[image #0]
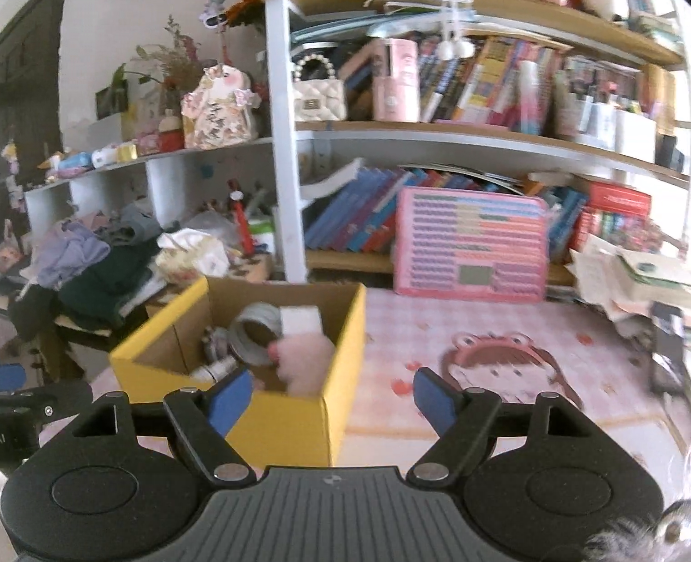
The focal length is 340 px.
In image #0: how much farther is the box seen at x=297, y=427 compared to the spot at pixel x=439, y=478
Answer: 214 mm
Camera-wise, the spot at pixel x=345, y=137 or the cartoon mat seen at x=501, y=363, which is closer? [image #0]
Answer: the cartoon mat seen at x=501, y=363
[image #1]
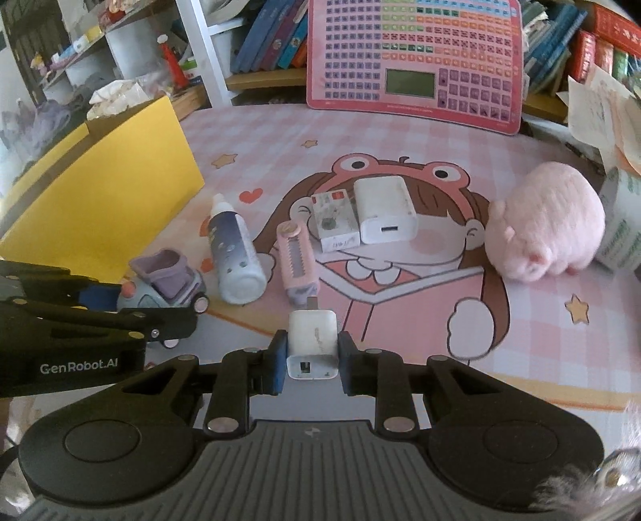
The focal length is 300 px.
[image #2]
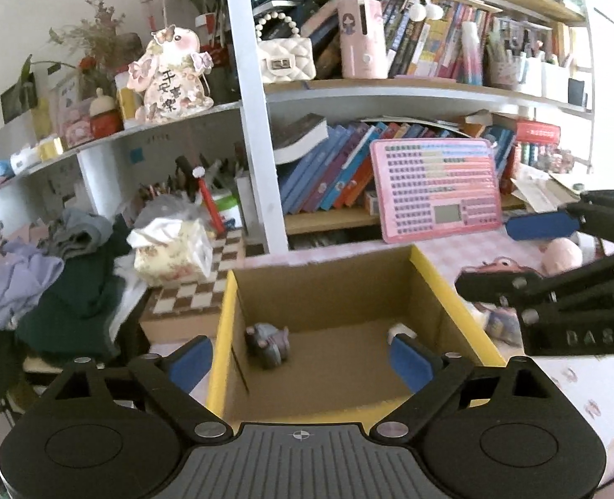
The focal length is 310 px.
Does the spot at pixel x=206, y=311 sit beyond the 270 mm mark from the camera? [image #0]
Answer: yes
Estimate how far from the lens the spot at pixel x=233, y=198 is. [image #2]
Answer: 673 mm
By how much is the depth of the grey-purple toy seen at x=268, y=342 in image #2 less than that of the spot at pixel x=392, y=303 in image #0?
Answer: 276 mm
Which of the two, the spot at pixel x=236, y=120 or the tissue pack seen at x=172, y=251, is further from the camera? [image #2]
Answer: the spot at pixel x=236, y=120
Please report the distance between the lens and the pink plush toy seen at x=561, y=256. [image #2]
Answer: 420 mm
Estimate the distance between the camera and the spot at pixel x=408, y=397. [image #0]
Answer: 411 mm
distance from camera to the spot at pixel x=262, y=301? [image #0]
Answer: 474 mm
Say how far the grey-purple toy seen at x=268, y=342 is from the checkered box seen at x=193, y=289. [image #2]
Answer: 178 mm
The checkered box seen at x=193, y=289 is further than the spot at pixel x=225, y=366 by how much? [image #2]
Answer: 215 mm
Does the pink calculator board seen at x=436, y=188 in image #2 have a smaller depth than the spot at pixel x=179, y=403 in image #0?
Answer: no
